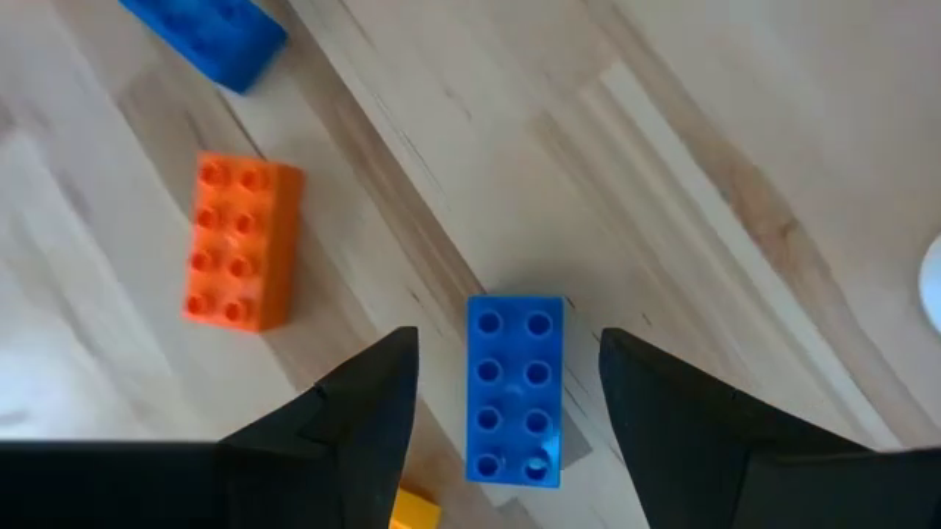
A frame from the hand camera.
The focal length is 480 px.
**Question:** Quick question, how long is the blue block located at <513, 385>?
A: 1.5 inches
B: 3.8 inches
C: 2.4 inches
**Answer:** C

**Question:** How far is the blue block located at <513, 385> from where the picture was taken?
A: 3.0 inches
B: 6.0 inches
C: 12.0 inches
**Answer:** B

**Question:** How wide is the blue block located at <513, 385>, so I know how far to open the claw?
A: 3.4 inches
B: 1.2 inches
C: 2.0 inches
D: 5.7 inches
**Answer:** B

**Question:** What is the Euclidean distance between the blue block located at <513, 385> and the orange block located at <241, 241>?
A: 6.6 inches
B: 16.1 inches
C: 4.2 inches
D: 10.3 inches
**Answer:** C

